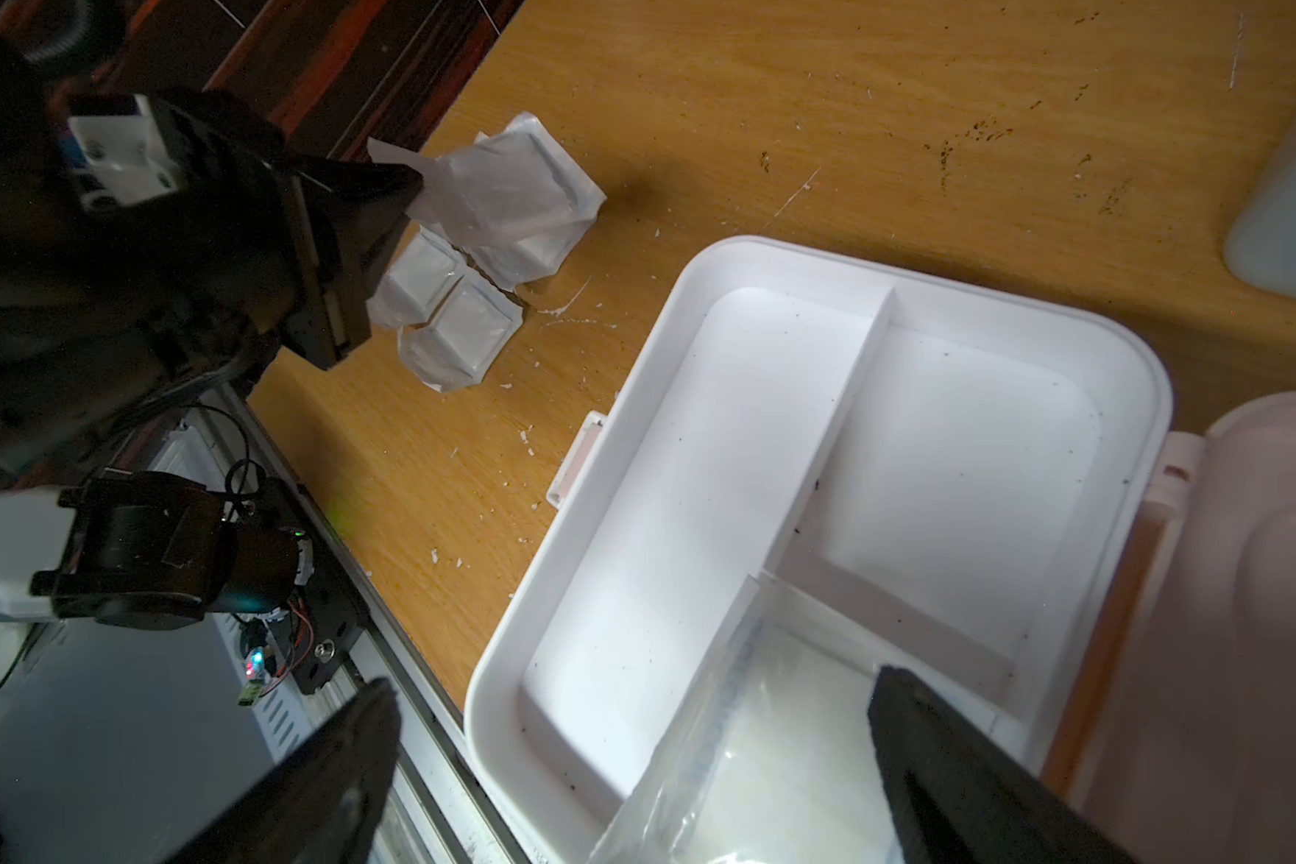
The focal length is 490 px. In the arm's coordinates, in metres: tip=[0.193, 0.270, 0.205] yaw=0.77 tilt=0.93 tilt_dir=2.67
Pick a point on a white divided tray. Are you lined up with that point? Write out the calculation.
White divided tray: pixel (882, 433)
Spot straight below the gripper: (718, 680)
Offset right in the image ≈ 0.060 m
Offset up in the image ≈ 0.076 m
Image right, in the arm's axes = (cos(yaw), sin(yaw)) = (cos(0.77), sin(0.77)) = (0.718, 0.696)
Image up, in the arm's axes = (-sin(yaw), cos(yaw)) = (-0.696, 0.718)
Move = offset right · image right + offset up · image up = 0.060 · (0.718, 0.696) + 0.076 · (-0.696, 0.718) = (-0.010, 0.096) m
Goal = tip + move = (0.193, 0.270) + (-0.010, 0.096) = (0.183, 0.366) m
Distance to move = √((-0.010)² + 0.096²) = 0.097 m
Lined up (within 0.02 m)? 0.097 ≥ 0.02, so no
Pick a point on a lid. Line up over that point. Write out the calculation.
Lid: pixel (1201, 779)
Spot straight below the gripper: (718, 680)
Offset right in the image ≈ 0.118 m
Offset up in the image ≈ -0.019 m
Image right, in the arm's axes = (cos(yaw), sin(yaw)) = (cos(0.77), sin(0.77)) = (0.718, 0.696)
Image up, in the arm's axes = (-sin(yaw), cos(yaw)) = (-0.696, 0.718)
Move = offset right · image right + offset up · image up = 0.118 · (0.718, 0.696) + (-0.019) · (-0.696, 0.718) = (0.098, 0.068) m
Goal = tip + move = (0.193, 0.270) + (0.098, 0.068) = (0.291, 0.338) m
Distance to move = √(0.098² + 0.068²) = 0.119 m
Lined up before moving (within 0.02 m)? 0.119 ≥ 0.02, so no
